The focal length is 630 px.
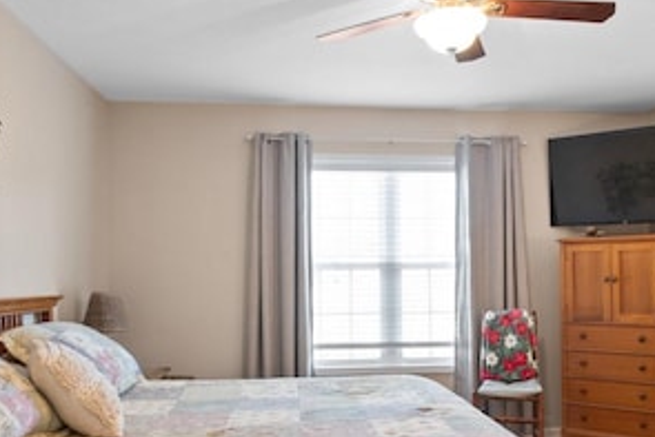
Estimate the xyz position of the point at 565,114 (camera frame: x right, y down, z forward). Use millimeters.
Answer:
(1793, -760, 4760)

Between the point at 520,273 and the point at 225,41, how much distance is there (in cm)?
252

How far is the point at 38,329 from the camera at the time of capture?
8.46 ft

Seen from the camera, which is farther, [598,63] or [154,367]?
[154,367]

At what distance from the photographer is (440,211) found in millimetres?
4712

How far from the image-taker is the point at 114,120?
15.3 feet

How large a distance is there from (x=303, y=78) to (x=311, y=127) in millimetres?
637

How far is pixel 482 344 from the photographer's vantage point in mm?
4354

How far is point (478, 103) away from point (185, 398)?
2.94 m

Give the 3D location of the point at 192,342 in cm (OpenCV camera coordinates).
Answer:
(-94, 90, 450)

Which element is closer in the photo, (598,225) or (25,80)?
(25,80)

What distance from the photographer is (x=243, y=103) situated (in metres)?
4.66

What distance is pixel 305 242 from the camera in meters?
4.50

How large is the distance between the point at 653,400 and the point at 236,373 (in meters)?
2.84

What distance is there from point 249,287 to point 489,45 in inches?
87.1

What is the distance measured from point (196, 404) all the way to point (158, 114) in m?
2.59

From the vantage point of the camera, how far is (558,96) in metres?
4.39

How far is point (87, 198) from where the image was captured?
419 cm

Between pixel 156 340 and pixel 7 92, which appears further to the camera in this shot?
pixel 156 340

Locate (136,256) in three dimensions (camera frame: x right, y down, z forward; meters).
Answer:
(-1.32, 0.29, 4.58)

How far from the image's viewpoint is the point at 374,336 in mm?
4620
